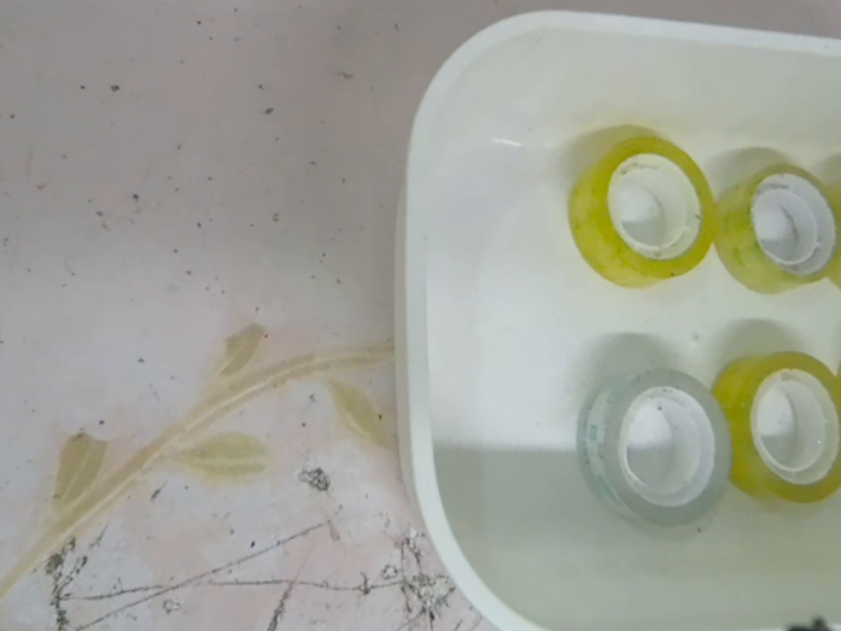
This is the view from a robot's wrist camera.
* **the lowest tape roll located at 656,442 width across:** 5.0 centimetres
* **depth of the lowest tape roll located at 656,442:** 28.0 centimetres
